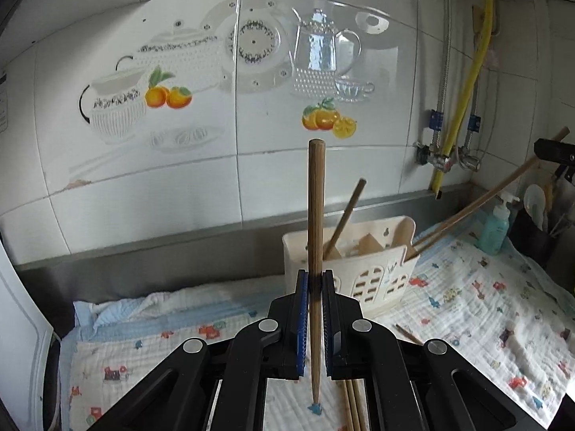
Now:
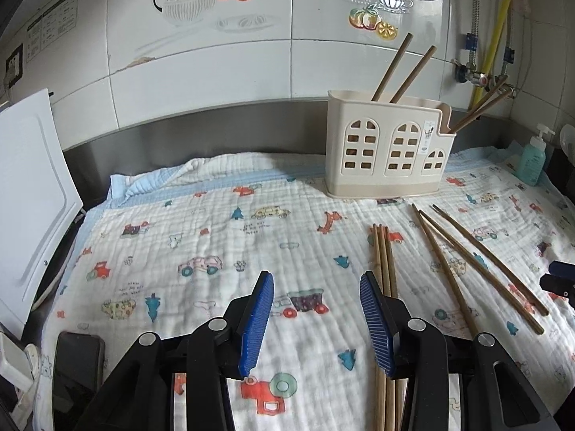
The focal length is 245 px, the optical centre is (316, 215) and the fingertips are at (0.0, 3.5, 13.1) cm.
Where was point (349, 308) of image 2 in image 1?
out of view
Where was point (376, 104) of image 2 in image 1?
[337, 262]
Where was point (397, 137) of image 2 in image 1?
[359, 282]
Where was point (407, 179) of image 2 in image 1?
[370, 307]
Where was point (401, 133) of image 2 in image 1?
[363, 278]
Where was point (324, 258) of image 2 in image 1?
[299, 408]
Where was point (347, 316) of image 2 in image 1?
out of view
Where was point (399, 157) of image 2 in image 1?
[361, 295]
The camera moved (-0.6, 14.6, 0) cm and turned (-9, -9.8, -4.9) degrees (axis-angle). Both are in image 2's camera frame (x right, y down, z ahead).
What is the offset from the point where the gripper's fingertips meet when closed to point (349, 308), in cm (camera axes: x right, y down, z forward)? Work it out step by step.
Match in image 1: out of view, so can't triangulate
Depth by eye ≈ 21.4 cm
Right of the camera ≈ 3.0 cm
Down from the camera ≈ 8.6 cm
Offset = (right, down, depth) - fingertips = (3.0, 8.6, 21.4) - (0.0, 3.5, 13.1) = (3.0, 5.1, 8.3) cm
Is that point where the fingertips would close? no
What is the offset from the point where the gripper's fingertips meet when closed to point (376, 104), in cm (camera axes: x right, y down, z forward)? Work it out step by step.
Match in image 1: (337, 262)
Lens distortion: too large to triangulate
Depth by eye ≈ 26.7 cm
Right of the camera ≈ 7.2 cm
Down from the camera ≈ -13.3 cm
Offset = (right, down, depth) - fingertips = (7.2, -13.3, 26.7) - (0.0, 3.5, 13.1) = (7.2, -16.8, 13.6) cm
Is that point where the fingertips would close? no
